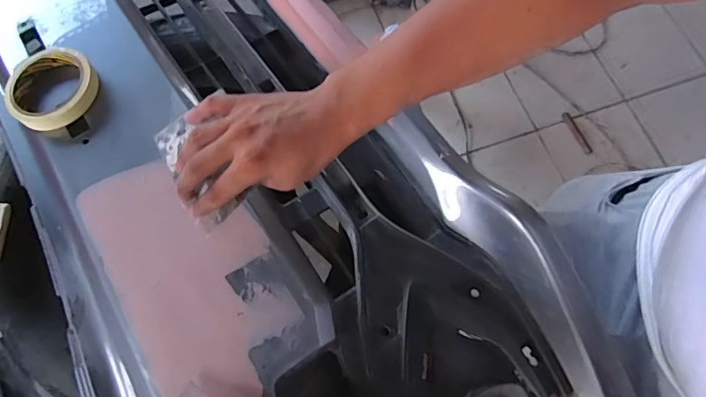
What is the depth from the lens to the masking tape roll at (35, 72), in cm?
51.9
